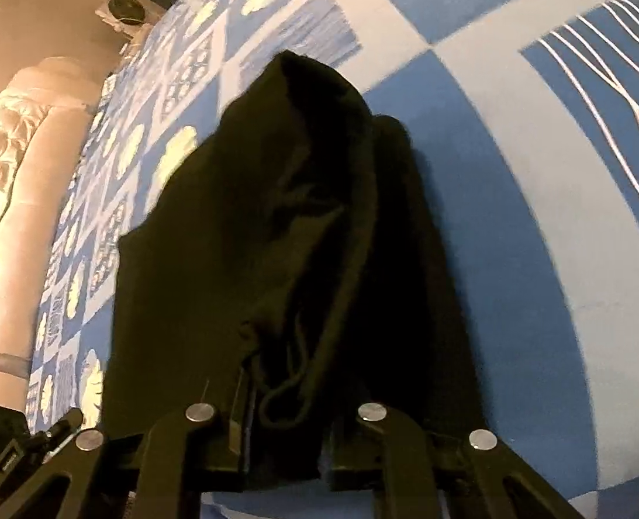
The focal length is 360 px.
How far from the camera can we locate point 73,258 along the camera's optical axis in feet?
2.58

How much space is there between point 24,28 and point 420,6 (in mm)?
2816

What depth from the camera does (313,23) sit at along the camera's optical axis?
1.001ft

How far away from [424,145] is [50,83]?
2.02 m

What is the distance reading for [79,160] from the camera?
4.278 ft

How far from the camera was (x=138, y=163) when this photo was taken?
566 millimetres

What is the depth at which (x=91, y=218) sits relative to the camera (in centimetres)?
74.6

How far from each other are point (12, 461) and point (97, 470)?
287 mm

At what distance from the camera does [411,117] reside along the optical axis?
19.3 cm

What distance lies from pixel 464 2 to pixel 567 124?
0.410 feet

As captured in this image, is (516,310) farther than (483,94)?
No

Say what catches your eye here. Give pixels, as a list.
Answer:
- pants (287, 255)

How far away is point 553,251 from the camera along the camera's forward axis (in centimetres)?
12.7

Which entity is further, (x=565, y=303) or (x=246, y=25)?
(x=246, y=25)

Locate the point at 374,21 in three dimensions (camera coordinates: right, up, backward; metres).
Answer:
(0.048, 0.190, -0.241)

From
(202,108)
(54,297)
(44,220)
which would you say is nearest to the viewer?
(202,108)

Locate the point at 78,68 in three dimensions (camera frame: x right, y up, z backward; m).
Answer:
(-1.319, 1.068, -1.452)

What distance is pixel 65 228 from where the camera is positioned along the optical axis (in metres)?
1.04
